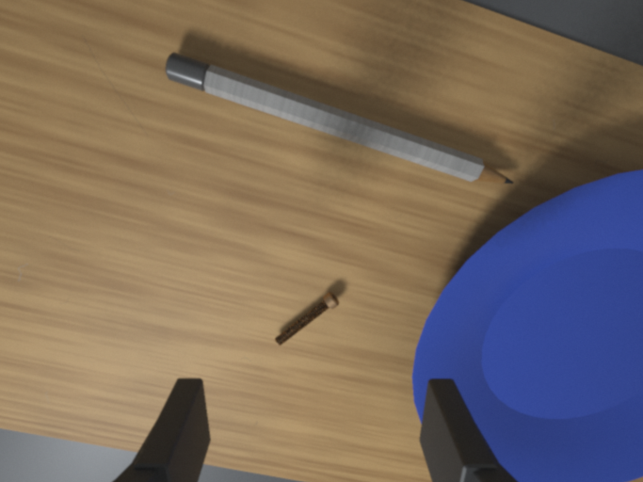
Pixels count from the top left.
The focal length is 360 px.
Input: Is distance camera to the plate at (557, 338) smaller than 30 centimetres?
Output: Yes
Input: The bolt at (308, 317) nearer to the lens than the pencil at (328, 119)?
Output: No
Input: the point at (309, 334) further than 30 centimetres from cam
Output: No
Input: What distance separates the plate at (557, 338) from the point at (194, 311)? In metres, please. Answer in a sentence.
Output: The actual distance between the plate at (557, 338) and the point at (194, 311) is close to 0.19 metres.
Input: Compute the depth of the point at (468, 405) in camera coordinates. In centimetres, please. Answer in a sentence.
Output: The point at (468, 405) is at a depth of 19 centimetres.
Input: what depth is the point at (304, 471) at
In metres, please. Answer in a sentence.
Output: The point at (304, 471) lies at roughly 0.22 metres from the camera.
